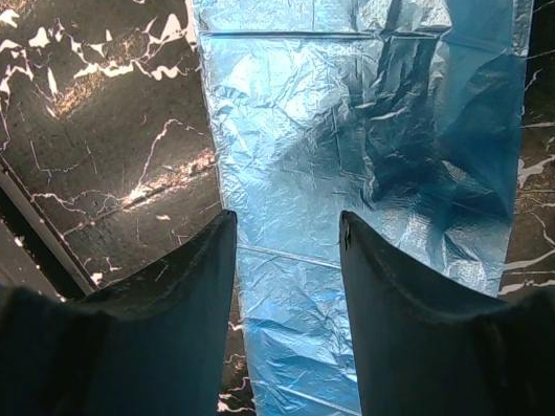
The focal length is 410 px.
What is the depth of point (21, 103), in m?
0.211
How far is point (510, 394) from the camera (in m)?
0.042
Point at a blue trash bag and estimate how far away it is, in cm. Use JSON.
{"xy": [365, 36], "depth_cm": 13.0}
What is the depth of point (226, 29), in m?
0.148
